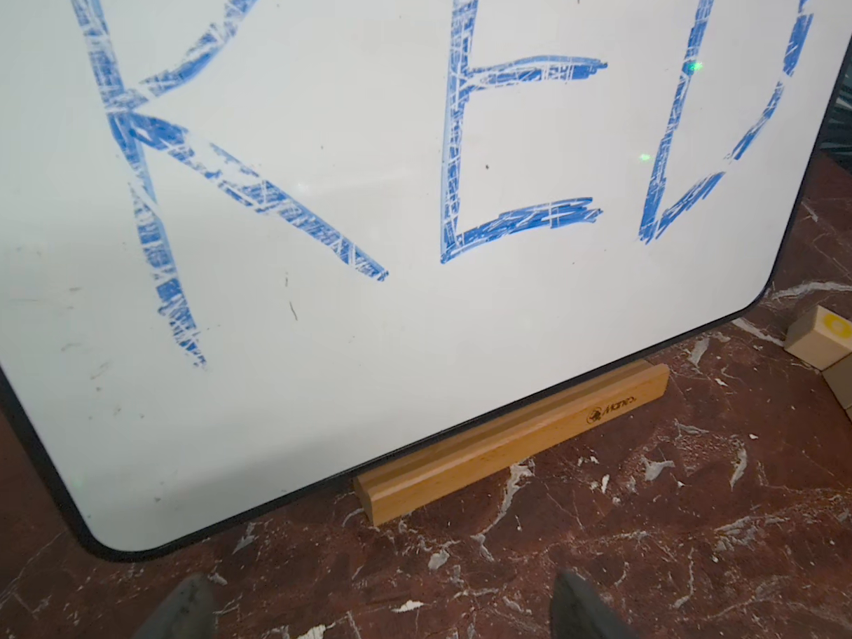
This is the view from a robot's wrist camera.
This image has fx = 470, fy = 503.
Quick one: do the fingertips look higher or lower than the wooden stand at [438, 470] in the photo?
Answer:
lower
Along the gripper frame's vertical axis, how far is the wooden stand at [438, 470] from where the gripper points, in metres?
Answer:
0.073 m down
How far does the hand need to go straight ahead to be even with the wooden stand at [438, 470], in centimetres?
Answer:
11.0 cm
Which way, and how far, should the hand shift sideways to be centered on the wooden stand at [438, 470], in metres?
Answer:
0.028 m right
